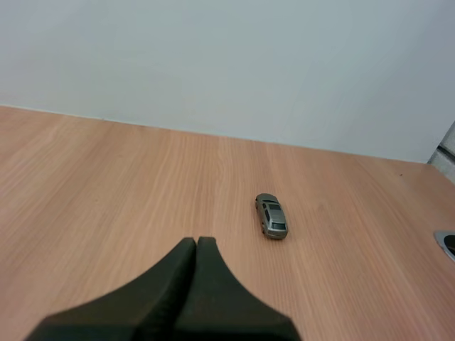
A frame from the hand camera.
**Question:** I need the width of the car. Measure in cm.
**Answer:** 2.6

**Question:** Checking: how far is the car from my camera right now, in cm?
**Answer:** 31.5

